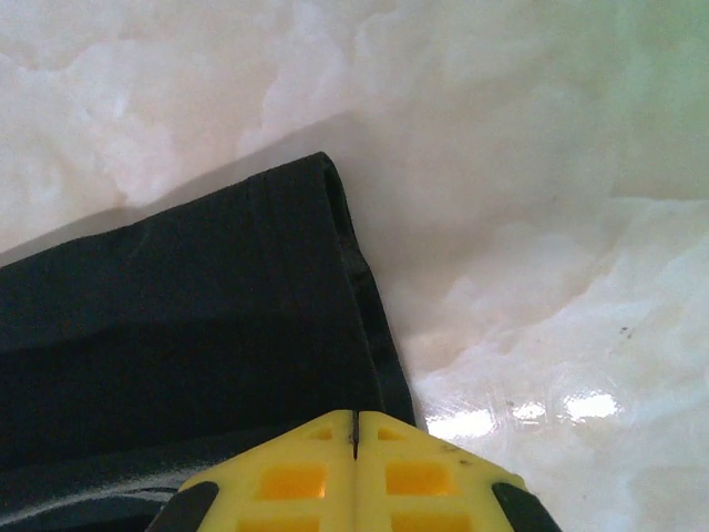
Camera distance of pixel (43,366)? Close to 15.3 centimeters.
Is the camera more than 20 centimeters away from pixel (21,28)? No.
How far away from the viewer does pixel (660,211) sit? The depth is 11.5 centimeters.
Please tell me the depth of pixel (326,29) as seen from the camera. It's about 12.0 centimeters away.
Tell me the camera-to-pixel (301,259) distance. 12.7 centimeters.
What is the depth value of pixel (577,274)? 12.2 centimeters from the camera.
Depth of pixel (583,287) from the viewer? That's 12.3 centimeters.
